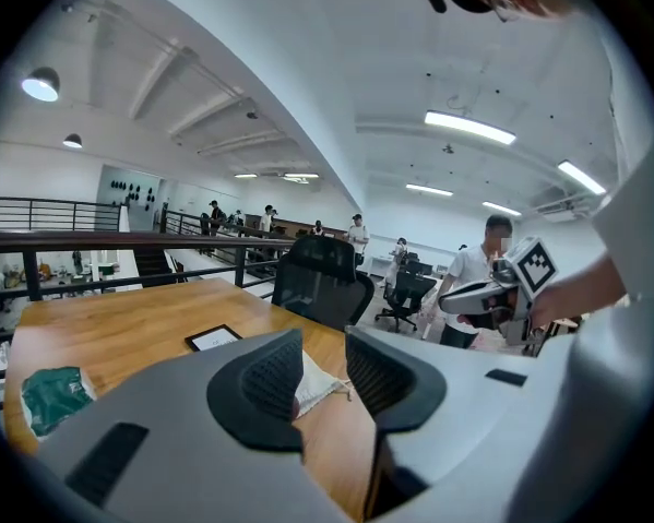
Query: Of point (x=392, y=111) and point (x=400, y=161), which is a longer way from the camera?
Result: Point (x=400, y=161)
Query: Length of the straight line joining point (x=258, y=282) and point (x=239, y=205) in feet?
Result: 20.3 ft
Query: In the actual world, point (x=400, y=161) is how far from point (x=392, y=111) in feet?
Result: 5.6 ft
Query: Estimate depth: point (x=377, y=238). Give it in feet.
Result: 18.0 ft
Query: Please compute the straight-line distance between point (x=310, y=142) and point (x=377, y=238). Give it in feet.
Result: 14.3 ft
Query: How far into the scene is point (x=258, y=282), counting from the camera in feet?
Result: 4.9 ft
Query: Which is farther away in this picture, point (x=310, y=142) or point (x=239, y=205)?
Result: Point (x=239, y=205)
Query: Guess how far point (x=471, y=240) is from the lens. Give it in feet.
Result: 15.1 ft
